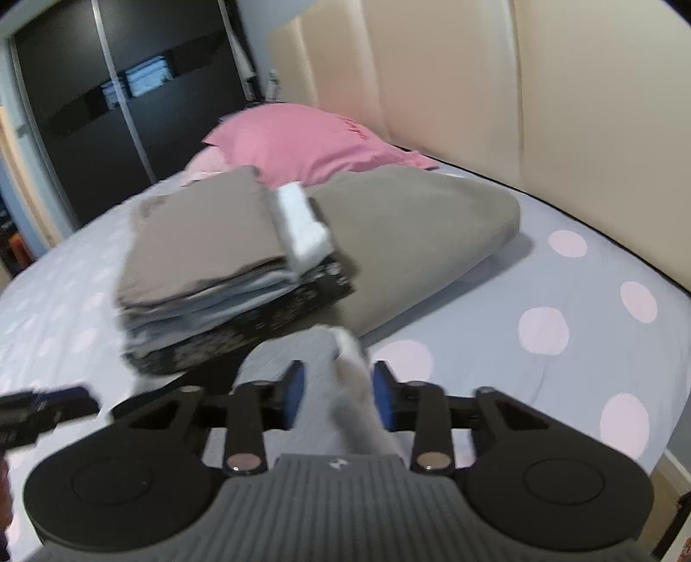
* **depth of pixel x=601, y=407:** 22.8 cm.
* **pixel x=583, y=238 rearward offset from pixel x=333, y=305:** 6.2 cm.
* **real distance pixel x=333, y=305 to pixel x=226, y=80:** 237.2 cm.
* **distance from camera to pixel x=380, y=82:** 73.8 cm.
* **line length pixel x=593, y=184 to pixel x=380, y=82:** 60.9 cm.
* **distant one of pixel x=268, y=257, pixel x=226, y=80:** Pixel x=226, y=80.
* **depth at pixel x=593, y=184:** 37.7 cm.
